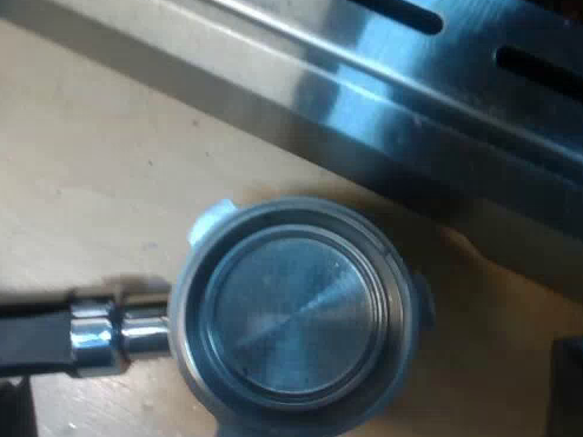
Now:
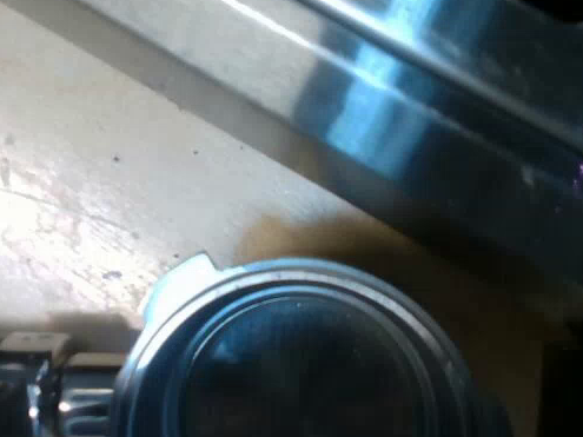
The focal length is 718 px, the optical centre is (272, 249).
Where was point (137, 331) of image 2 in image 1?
[169, 285]
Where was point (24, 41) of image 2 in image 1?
[81, 88]
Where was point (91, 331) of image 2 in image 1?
[135, 289]
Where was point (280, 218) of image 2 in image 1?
[267, 195]
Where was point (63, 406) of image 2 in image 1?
[124, 331]
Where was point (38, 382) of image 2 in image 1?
[107, 315]
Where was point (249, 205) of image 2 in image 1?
[245, 188]
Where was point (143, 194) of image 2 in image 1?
[169, 187]
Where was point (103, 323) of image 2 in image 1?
[143, 280]
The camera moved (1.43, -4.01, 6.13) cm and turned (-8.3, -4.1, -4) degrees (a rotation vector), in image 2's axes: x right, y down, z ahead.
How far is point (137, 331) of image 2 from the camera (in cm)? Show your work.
Match in image 1: (169, 285)
Lens distortion: small
Without the rotation = (169, 285) rotated by (8.3, 4.1, 4) degrees = (222, 175)
Parallax in y = 175 - 331 = -156 px
Pixels from centre = 175 - 249 = -74 px
Depth = (focal length * move down - pixels from centre * move ahead) / parallax = (718 * (-4.01) - (-74) * 6.13) / (-156) = (-2879.18 - (-453.62)) / (-156) = -2425.56 / (-156) = 15.5 cm
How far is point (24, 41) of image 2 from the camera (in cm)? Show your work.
Match in image 1: (81, 88)
Lens distortion: small
Without the rotation = (81, 88) rotated by (8.3, 4.1, 4) degrees = (143, -34)
Parallax in x = 143 - 24 = 119 px
Pixels from centre = 143 - 272 = -129 px
Depth = (focal length * move right - pixels from centre * move ahead) / parallax = (718 * 1.43 - (-129) * 6.13) / 119 = (1026.74 - (-790.77)) / 119 = 1817.51 / 119 = 15.3 cm
